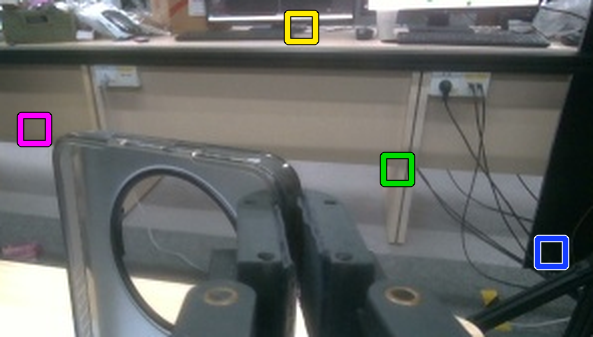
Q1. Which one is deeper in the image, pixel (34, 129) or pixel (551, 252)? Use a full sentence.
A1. Of pixel (551, 252) and pixel (34, 129), the one farther from the camera is pixel (34, 129).

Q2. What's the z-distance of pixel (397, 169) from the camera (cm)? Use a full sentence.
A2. Pixel (397, 169) is at a depth of 167 cm.

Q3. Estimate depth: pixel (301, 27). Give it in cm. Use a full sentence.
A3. Measured from the camera, pixel (301, 27) is 180 cm away.

